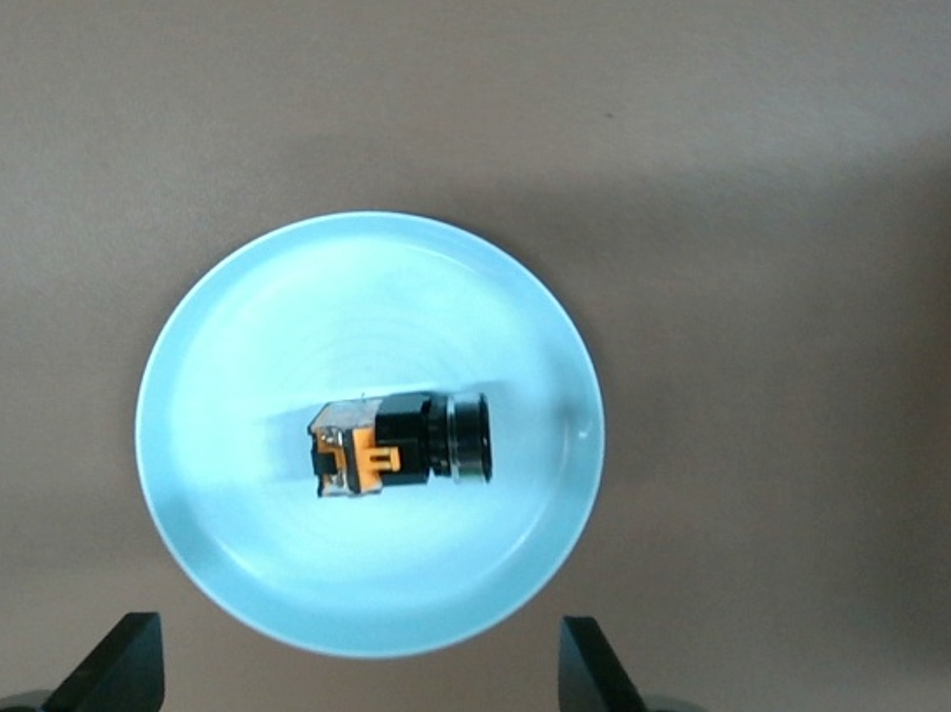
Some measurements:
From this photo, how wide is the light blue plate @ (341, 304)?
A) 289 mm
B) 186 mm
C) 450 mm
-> B
